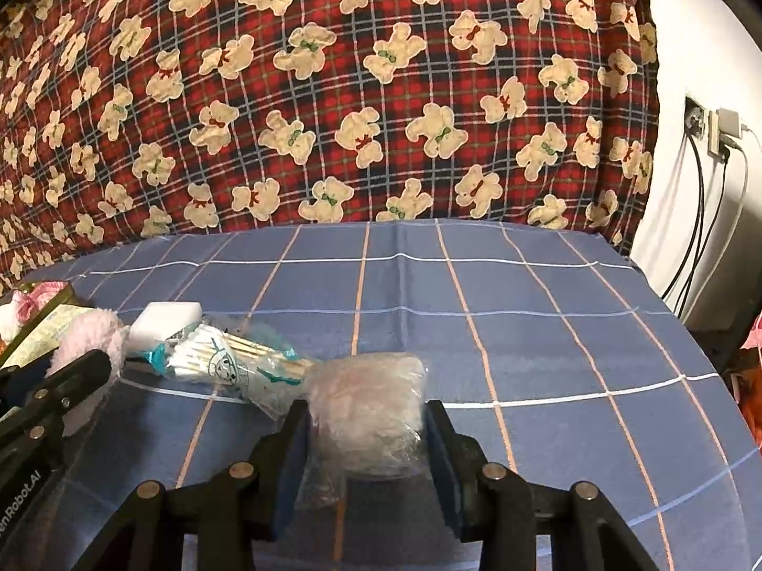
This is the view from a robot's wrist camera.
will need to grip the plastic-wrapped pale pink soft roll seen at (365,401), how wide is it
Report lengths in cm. 3.8 centimetres
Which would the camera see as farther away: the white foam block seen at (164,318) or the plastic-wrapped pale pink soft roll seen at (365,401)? the white foam block
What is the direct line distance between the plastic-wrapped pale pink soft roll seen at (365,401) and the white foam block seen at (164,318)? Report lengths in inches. 6.8 inches
